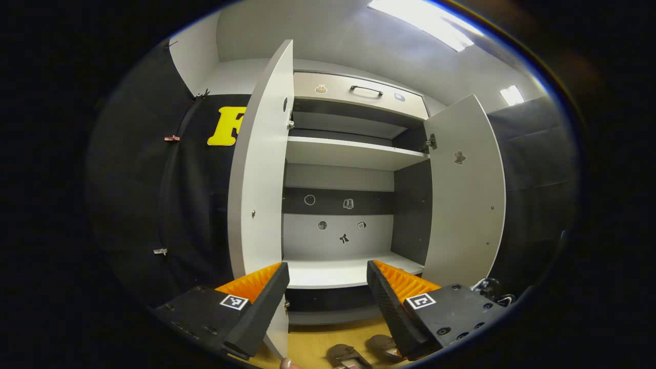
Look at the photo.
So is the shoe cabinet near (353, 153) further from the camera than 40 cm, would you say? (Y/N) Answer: Y
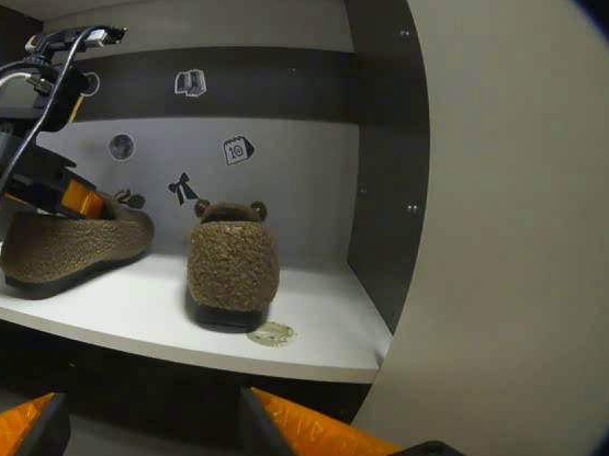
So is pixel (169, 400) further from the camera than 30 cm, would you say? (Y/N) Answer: Y
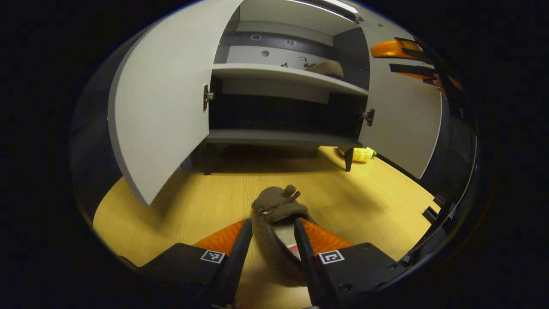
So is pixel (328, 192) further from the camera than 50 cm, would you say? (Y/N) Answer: N
